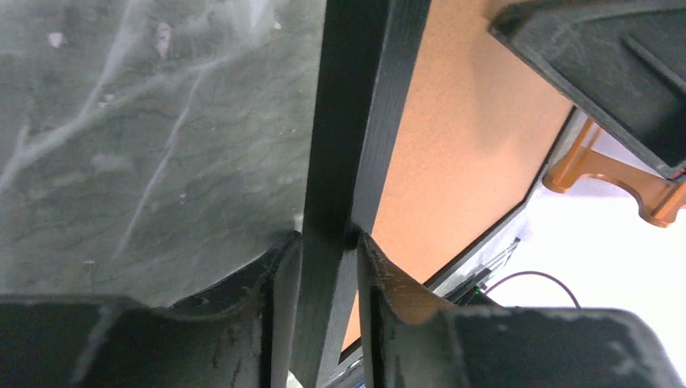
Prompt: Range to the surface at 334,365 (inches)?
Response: 8.1 in

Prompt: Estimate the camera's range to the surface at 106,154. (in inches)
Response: 3.3 in

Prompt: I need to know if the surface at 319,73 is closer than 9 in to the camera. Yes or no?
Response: yes

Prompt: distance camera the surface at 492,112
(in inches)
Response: 8.5 in

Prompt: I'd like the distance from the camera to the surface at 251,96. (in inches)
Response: 4.1 in

